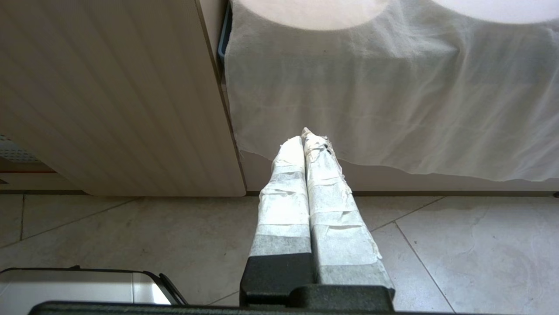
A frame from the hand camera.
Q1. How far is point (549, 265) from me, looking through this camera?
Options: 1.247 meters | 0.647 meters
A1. 0.647 meters

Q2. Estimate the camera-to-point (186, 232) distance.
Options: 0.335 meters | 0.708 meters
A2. 0.708 meters

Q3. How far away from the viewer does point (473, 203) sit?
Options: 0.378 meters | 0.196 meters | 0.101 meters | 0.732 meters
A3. 0.732 meters

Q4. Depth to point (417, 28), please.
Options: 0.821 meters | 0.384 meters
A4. 0.384 meters

